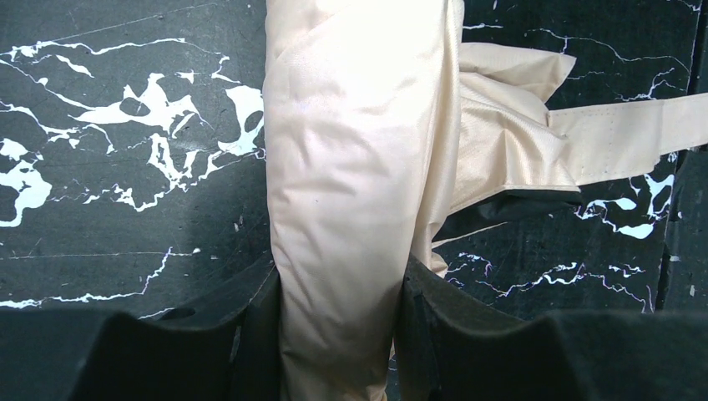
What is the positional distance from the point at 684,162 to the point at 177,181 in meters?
0.28

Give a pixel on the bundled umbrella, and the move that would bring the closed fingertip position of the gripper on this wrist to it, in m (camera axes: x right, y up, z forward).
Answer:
[351, 209], offset (0.003, 0.016, -0.055)

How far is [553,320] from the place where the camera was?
0.04 m

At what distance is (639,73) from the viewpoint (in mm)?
196

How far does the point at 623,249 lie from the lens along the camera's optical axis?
0.20 meters

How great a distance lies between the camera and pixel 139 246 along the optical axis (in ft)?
0.45

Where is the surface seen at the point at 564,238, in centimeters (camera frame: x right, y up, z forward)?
(11.6, -1.9, 19.1)

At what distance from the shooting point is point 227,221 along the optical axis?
14.4 cm

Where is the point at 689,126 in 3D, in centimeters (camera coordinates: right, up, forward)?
(20.0, 4.5, 20.9)

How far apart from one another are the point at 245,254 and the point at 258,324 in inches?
2.38

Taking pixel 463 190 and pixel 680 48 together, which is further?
pixel 680 48

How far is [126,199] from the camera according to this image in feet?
0.44

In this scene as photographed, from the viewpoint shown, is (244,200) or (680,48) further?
(680,48)

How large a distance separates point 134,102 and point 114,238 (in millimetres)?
51

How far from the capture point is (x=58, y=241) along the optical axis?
129 millimetres

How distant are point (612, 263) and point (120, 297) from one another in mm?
246

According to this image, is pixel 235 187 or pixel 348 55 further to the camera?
pixel 235 187

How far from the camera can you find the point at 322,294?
0.10 m
